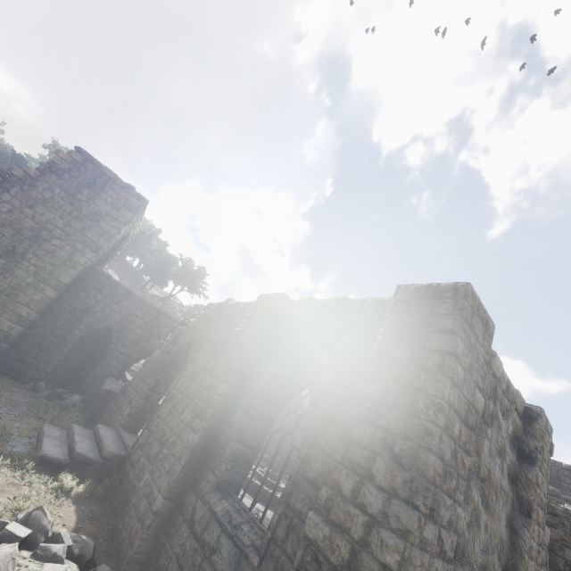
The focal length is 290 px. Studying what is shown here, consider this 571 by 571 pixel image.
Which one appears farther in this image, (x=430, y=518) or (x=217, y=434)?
(x=217, y=434)

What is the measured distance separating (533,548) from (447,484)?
435 cm

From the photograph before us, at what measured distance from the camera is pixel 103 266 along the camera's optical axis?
63.7 feet

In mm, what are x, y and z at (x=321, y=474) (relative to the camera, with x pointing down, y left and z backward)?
(3052, -584, -4617)

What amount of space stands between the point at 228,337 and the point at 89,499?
553 cm

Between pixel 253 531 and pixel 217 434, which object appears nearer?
pixel 253 531

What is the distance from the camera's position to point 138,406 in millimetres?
11164

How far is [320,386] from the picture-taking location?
578cm

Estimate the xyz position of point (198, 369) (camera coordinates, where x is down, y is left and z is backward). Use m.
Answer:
(2.88, 2.98, -9.77)

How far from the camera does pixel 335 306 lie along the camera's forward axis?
277 inches

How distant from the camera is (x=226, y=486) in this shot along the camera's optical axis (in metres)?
6.02

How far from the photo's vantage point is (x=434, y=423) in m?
3.70

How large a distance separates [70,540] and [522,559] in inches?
335

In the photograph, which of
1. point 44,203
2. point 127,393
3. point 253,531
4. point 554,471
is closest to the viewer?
point 253,531

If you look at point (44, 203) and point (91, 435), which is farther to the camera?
point (44, 203)

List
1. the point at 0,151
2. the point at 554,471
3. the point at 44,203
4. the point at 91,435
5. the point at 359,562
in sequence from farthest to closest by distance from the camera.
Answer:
the point at 0,151
the point at 554,471
the point at 44,203
the point at 91,435
the point at 359,562

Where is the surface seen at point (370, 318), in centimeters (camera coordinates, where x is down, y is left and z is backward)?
(69, -181, -607)

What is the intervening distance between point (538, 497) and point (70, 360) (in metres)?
21.4

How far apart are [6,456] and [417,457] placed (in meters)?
9.59

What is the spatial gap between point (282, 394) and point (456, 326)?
4.09m

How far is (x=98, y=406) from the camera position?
43.4ft

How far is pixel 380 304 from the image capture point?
20.1ft

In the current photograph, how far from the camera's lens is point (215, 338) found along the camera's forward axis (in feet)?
34.3
